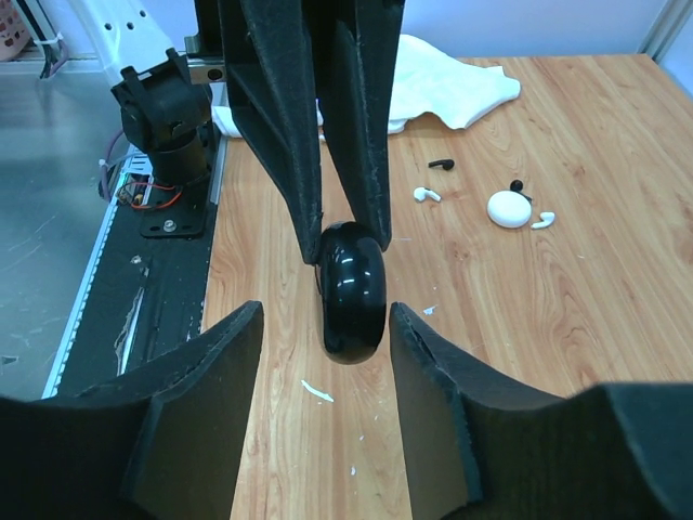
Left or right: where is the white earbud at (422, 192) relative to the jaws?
Looks like right.

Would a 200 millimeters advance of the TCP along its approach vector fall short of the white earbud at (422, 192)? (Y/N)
Y

